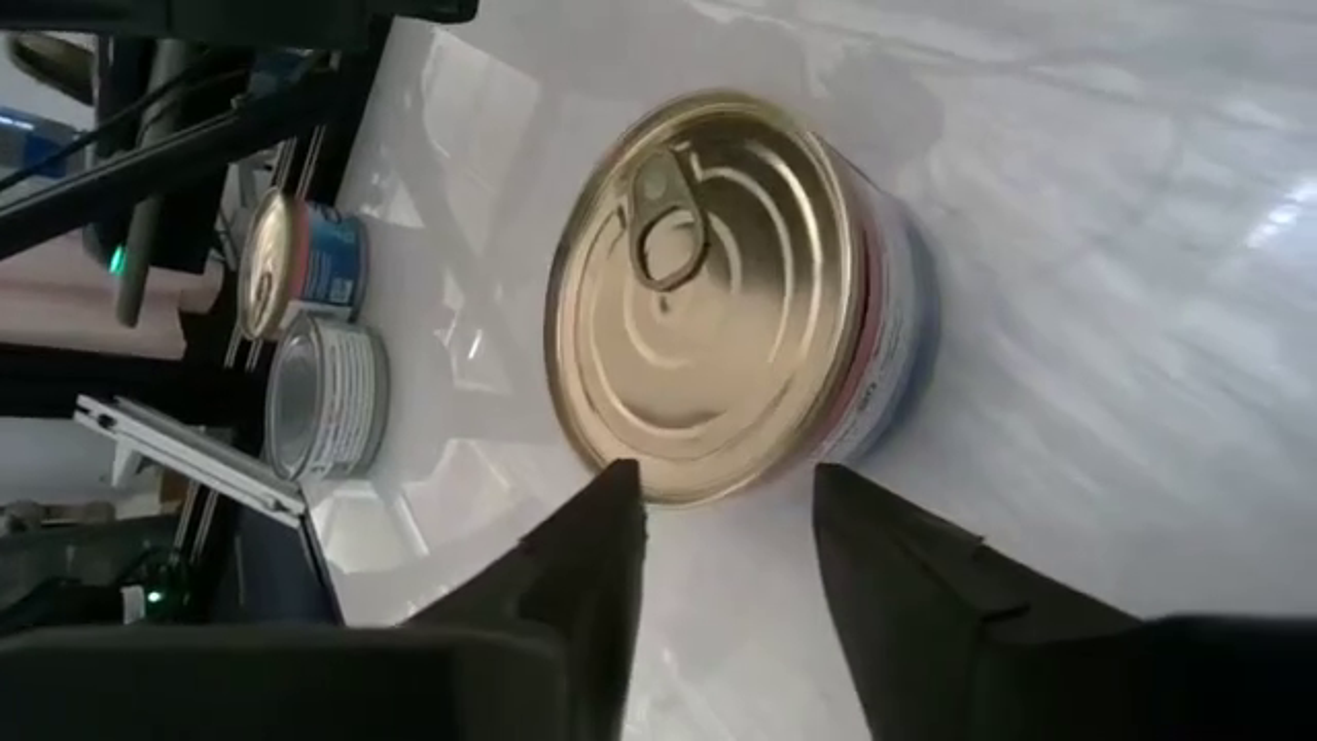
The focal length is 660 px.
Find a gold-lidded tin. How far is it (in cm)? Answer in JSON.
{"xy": [706, 307], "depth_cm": 13.8}
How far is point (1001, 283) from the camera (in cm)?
13.4
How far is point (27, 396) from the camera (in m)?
0.40
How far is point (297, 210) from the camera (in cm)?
35.6
